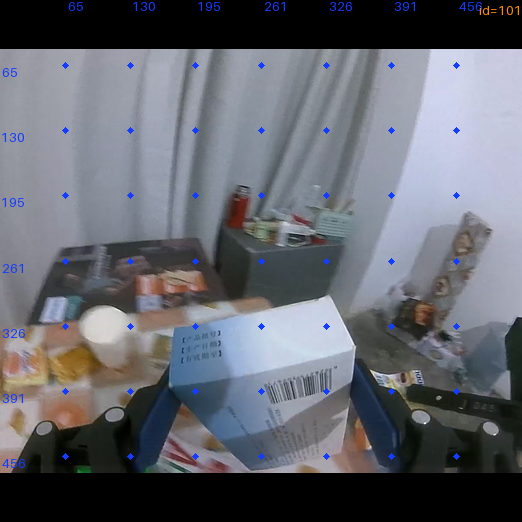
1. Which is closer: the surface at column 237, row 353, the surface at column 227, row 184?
the surface at column 237, row 353
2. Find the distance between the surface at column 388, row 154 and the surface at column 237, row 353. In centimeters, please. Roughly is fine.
134 cm
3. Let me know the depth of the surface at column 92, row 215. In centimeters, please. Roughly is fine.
89 cm
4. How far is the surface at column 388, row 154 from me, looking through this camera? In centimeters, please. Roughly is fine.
113 cm
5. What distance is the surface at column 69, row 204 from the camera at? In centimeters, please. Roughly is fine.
81 cm
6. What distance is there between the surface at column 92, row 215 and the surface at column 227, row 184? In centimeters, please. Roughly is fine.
58 cm
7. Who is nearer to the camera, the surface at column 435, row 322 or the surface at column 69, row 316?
the surface at column 69, row 316
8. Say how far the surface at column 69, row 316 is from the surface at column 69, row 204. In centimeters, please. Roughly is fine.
55 cm
